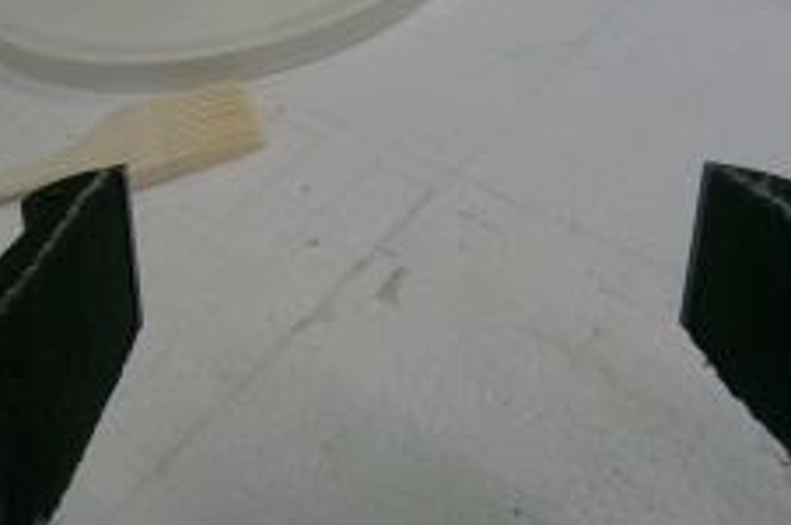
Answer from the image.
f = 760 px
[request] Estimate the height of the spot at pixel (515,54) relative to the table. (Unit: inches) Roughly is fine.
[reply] ~0in
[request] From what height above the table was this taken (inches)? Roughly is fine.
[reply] ~5in
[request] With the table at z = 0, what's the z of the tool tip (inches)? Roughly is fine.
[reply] ~2in
